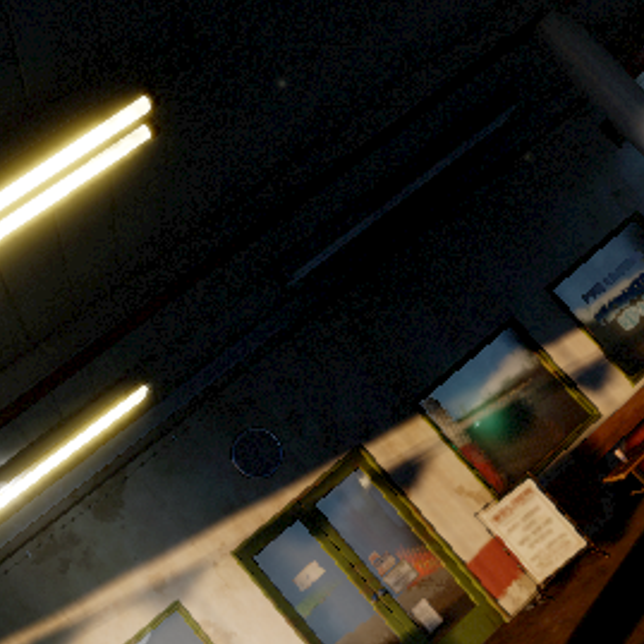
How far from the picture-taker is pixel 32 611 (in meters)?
7.27

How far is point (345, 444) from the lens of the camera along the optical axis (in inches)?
342

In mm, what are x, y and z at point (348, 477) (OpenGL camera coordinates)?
(275, -1809, -8660)

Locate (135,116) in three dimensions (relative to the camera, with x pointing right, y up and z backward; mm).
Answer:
(-705, 739, -2922)

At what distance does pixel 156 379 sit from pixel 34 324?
315cm

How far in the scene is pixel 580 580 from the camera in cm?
807

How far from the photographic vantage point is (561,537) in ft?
27.5

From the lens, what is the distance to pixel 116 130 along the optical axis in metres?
2.89

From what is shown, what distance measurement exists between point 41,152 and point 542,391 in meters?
7.78

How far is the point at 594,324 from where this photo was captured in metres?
10.0

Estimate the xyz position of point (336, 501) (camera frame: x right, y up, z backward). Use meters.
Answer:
(0.14, -2.06, -8.52)

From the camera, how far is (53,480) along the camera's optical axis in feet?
24.6

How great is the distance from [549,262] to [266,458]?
436cm

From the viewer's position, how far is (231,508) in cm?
813

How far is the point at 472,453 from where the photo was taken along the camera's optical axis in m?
9.05
